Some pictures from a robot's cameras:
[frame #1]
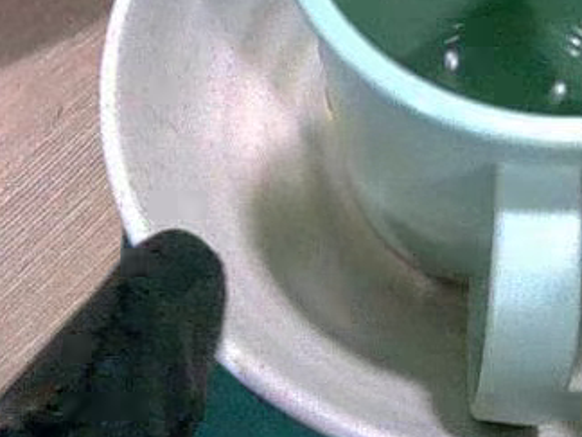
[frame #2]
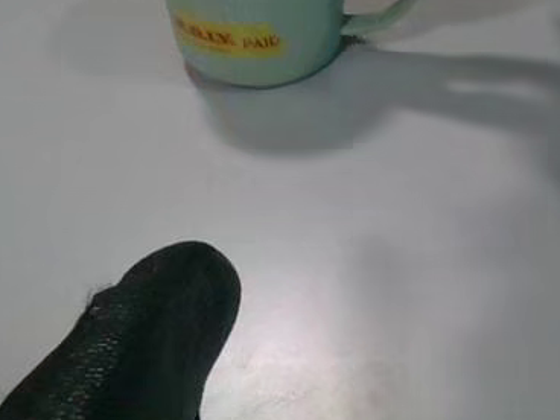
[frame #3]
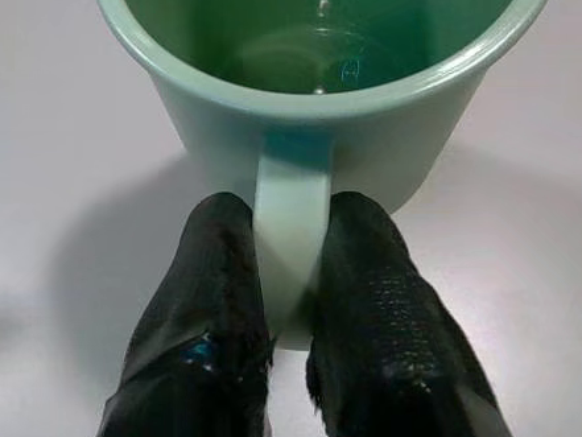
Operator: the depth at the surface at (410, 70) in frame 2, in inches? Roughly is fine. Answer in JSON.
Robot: {"answer_in": 11}
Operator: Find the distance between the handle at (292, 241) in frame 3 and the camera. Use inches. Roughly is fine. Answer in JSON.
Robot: {"answer_in": 3}
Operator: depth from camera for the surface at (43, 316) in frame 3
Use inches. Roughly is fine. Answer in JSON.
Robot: {"answer_in": 7}
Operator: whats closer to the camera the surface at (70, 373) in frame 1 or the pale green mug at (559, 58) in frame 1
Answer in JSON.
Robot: {"answer": "surface at (70, 373) in frame 1"}
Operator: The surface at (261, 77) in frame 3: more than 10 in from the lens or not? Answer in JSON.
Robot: {"answer": false}
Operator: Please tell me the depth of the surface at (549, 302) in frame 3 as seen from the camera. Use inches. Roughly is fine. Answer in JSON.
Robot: {"answer_in": 8}
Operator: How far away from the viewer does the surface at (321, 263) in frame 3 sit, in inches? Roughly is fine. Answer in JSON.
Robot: {"answer_in": 3}
